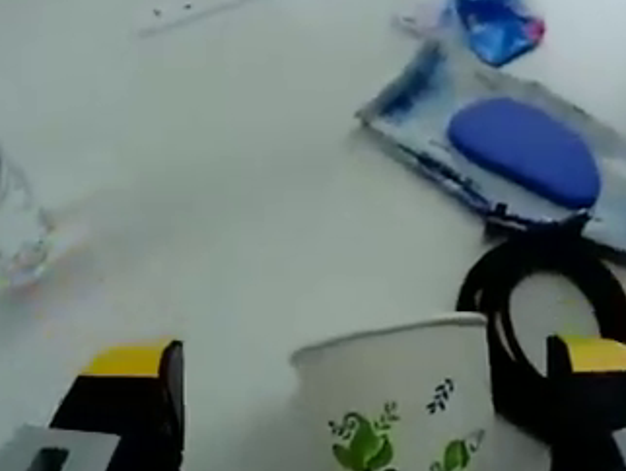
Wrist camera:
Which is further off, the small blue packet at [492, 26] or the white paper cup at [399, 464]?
The small blue packet, by depth.
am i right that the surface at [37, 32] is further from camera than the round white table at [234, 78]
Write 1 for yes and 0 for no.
1
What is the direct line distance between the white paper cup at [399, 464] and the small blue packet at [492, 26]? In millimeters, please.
About 363 millimeters apart.
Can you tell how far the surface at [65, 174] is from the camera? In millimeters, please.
It's 244 millimeters away.
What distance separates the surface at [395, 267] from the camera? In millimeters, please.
Looks like 208 millimeters.
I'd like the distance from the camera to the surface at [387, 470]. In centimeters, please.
The depth is 11.1 centimeters.
